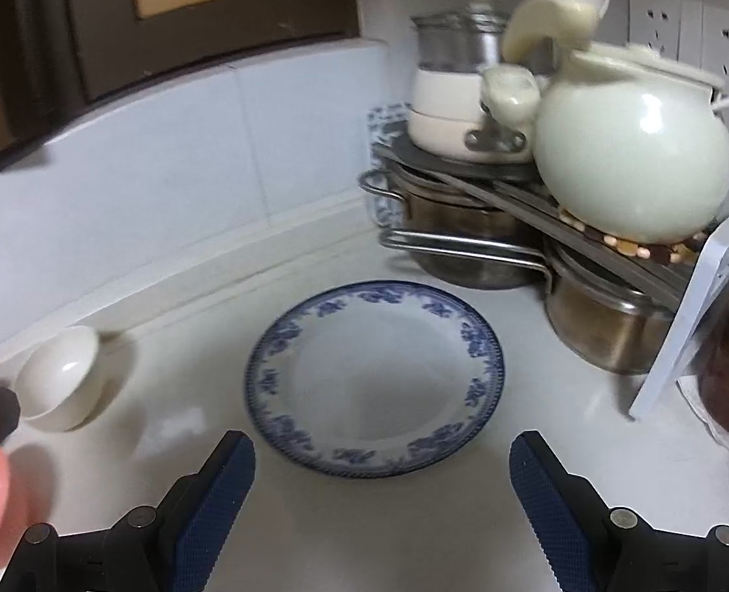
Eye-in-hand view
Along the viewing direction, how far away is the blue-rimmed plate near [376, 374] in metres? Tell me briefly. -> The camera is separated from the blue-rimmed plate near [376, 374] by 0.34 m.
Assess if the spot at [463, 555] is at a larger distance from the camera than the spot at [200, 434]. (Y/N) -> N
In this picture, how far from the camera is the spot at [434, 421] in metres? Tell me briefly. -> The camera sees the spot at [434, 421] at a depth of 0.29 m.
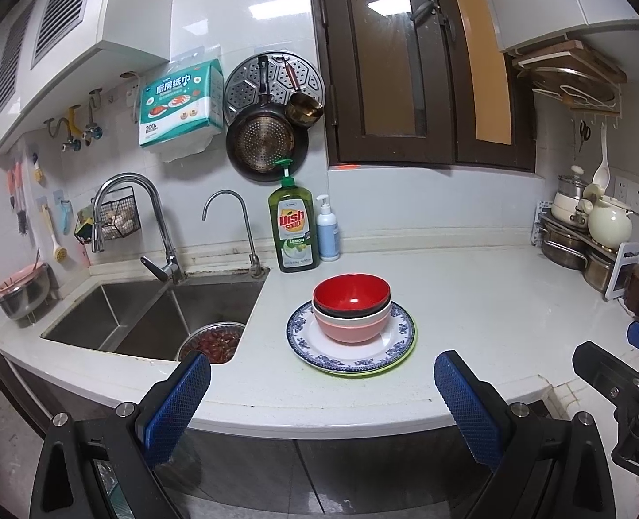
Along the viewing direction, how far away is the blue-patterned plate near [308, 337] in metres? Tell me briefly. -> The camera is separated from the blue-patterned plate near [308, 337] by 0.45 m.
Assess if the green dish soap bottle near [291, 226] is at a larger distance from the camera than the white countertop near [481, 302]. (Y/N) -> Y
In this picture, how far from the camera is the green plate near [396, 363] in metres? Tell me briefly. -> The camera sees the green plate near [396, 363] at a depth of 0.40 m.
